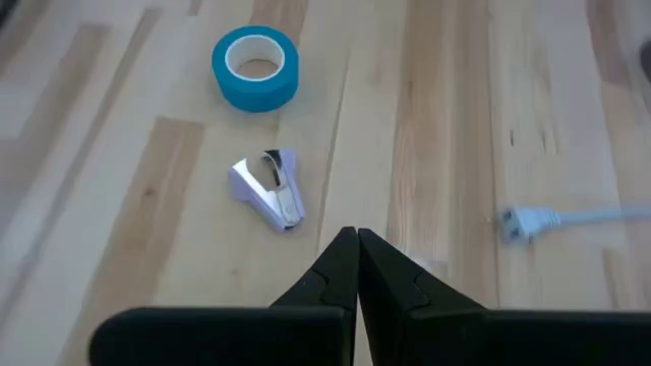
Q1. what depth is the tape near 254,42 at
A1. 250 millimetres

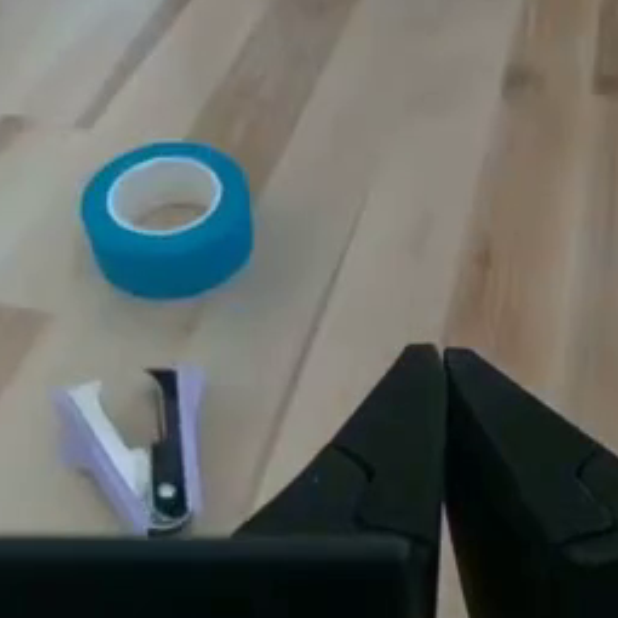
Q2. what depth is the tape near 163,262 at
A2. 280 millimetres

